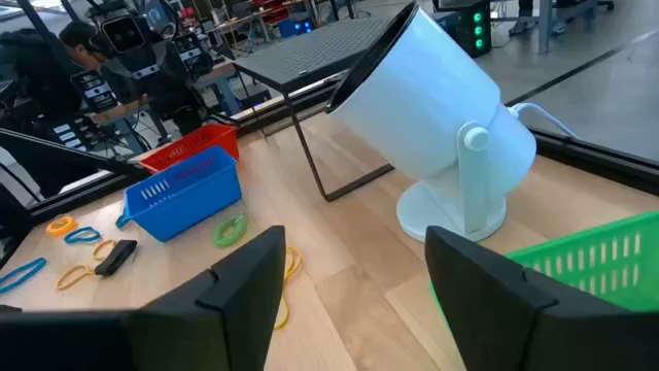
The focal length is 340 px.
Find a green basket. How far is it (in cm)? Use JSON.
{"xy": [602, 259], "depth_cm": 20.9}
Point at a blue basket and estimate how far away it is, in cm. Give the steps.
Position in the image: (172, 200)
Endpoints: (135, 220), (235, 170)
Size in the image = sqrt((235 - 135)**2 + (220 - 170)**2) = 112 px
Actual size ~ 13.7 cm
Distance from the camera = focal length * actual size / size in the image = 340 * 13.7 / 112 = 41.6 cm
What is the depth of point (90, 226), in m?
0.563
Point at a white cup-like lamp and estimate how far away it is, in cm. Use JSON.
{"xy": [417, 97], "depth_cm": 22.6}
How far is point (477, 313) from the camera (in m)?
0.078
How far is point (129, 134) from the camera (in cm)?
184.0
